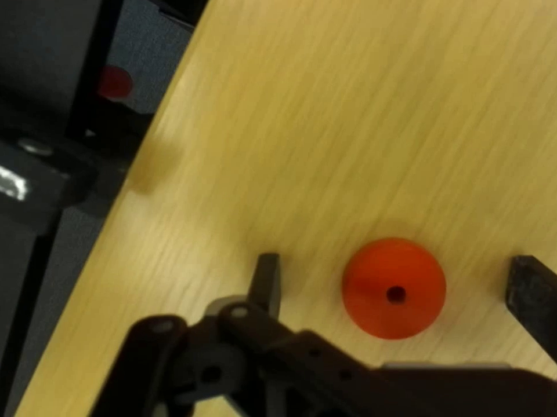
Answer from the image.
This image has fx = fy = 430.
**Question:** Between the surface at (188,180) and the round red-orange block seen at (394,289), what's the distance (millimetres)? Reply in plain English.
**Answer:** Close to 83 mm.

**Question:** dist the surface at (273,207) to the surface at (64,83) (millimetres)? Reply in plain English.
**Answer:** About 83 mm apart.

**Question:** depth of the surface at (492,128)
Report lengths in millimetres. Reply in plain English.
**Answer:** Maybe 141 mm.

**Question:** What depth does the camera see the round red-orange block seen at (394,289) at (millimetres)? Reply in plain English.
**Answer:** Depth: 150 mm.

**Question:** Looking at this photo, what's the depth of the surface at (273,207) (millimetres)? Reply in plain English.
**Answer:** The camera is 155 mm from the surface at (273,207).

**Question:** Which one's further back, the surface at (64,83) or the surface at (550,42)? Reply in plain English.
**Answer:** My answer is the surface at (64,83).

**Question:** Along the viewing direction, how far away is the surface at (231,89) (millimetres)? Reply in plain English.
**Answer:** I'd say 146 mm.

